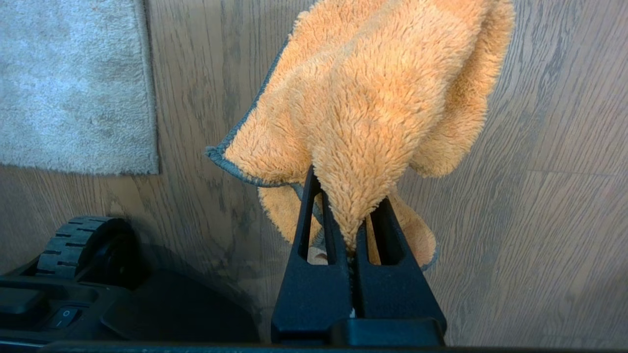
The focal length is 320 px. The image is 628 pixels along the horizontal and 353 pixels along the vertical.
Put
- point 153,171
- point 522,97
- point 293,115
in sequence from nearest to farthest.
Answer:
point 293,115 → point 522,97 → point 153,171

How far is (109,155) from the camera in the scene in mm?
435

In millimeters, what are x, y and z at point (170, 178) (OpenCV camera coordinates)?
(-216, 5, 474)

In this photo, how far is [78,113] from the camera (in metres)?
0.42

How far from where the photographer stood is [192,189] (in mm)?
479

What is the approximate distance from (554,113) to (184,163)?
0.52 metres

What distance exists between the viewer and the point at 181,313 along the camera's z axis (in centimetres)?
43.7

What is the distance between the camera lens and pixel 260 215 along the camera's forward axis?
49.1 cm

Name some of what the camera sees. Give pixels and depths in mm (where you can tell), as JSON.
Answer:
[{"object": "floor", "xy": [540, 196], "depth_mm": 463}, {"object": "orange fuzzy cloth", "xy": [373, 98]}]

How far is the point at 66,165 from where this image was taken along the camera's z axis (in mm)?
440

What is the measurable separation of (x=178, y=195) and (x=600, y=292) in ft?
2.36

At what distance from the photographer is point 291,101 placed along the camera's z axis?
0.389ft

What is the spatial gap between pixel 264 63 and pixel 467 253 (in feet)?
1.39

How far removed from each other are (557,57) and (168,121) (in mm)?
520

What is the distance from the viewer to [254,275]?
0.53 metres

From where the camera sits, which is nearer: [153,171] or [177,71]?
[177,71]

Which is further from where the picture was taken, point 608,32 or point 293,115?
point 608,32

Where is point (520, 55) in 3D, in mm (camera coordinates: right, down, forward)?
(259, -150, 391)
